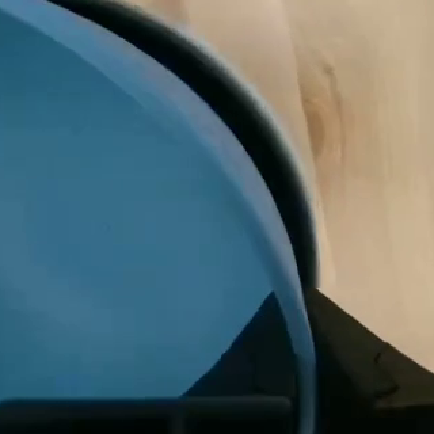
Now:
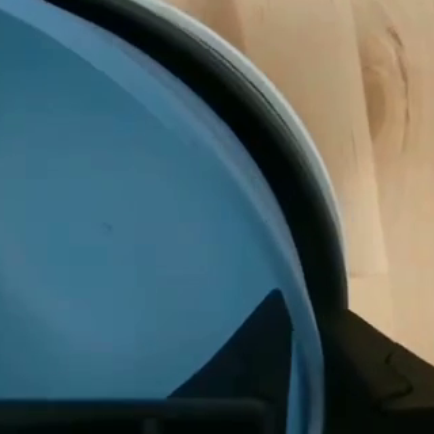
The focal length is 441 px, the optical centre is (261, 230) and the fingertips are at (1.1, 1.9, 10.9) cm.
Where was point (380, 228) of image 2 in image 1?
[327, 239]
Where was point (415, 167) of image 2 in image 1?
[354, 184]
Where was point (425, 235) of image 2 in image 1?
[366, 244]
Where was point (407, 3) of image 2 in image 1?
[338, 45]
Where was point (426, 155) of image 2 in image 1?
[362, 173]
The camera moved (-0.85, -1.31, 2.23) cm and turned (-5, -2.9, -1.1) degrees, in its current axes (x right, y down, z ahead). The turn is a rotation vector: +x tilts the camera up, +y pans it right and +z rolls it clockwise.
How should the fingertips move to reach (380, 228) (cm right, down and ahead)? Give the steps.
In image 1: (327, 239)
Lens distortion: small
Corrected for the turn = (327, 239) rotated by (5, 2.9, 1.1) degrees = (350, 202)
Parallax in x = 350 - 380 = -30 px
Pixels from centre = 350 - 261 = 89 px
Depth = (focal length · move right - pixels from centre · move ahead) / parallax = (441 · (-0.85) - 89 · 2.23) / (-30) = (-374.85 - 198.47) / (-30) = -573.32 / (-30) = 19.1 cm
Right of the camera = (x - centre x) · depth / focal length = (380 - 261) · 19.1 / 441 = 5.2 cm
Down from the camera = (y - centre y) · depth / focal length = (228 - 230) · 19.1 / 441 = -0.1 cm
Offset = (right, down, depth) - fingertips = (5.2, -0.1, 19.1) - (1.1, 1.9, 10.9) = (4.1, -2.0, 8.2) cm
Between the fingers? no
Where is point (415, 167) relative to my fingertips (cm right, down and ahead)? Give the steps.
In image 1: (354, 184)
Lens distortion: small
Corrected for the turn = (354, 184) rotated by (5, 2.9, 1.1) degrees = (380, 146)
Parallax in x = 380 - 415 = -35 px
Pixels from centre = 380 - 261 = 119 px
Depth = (focal length · move right - pixels from centre · move ahead) / parallax = (441 · (-0.85) - 119 · 2.23) / (-35) = (-374.85 - 265.37) / (-35) = -640.22 / (-35) = 18.3 cm
Right of the camera = (x - centre x) · depth / focal length = (415 - 261) · 18.3 / 441 = 6.4 cm
Down from the camera = (y - centre y) · depth / focal length = (167 - 230) · 18.3 / 441 = -2.6 cm
Offset = (right, down, depth) - fingertips = (6.4, -2.6, 18.3) - (1.1, 1.9, 10.9) = (5.3, -4.5, 7.4) cm
Between the fingers? no
